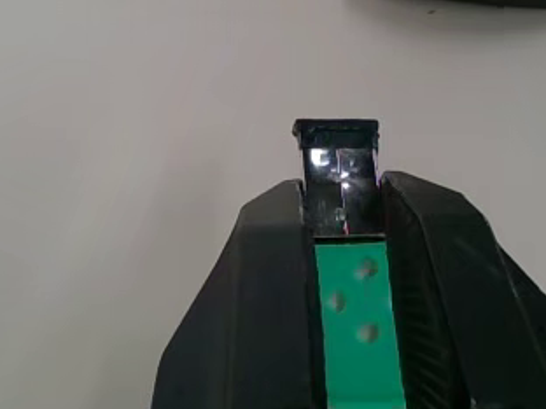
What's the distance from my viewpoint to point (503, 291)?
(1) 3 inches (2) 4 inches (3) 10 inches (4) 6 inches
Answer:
1
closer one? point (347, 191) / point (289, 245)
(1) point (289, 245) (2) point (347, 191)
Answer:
1
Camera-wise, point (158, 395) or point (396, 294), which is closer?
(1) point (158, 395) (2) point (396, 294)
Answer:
1
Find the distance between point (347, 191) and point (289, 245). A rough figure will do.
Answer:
1 inch.
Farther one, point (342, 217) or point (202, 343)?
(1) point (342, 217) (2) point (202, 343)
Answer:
1
